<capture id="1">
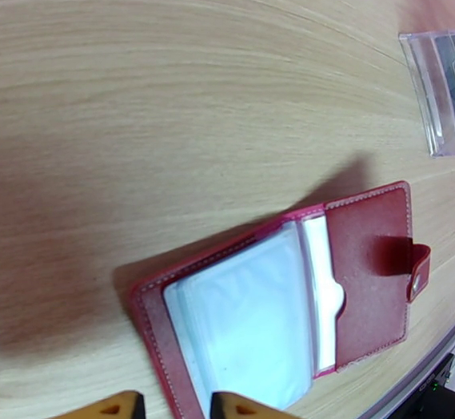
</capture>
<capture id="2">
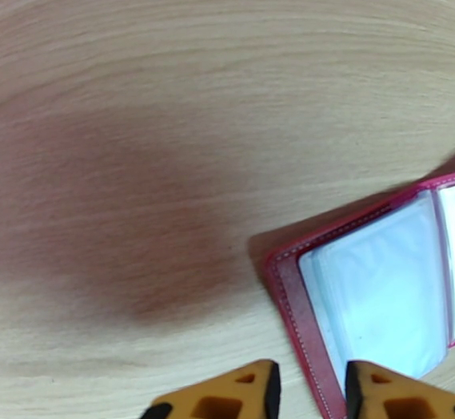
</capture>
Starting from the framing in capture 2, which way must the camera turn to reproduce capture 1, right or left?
right
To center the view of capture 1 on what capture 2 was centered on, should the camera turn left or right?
left
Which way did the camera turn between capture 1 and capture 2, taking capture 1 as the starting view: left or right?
left
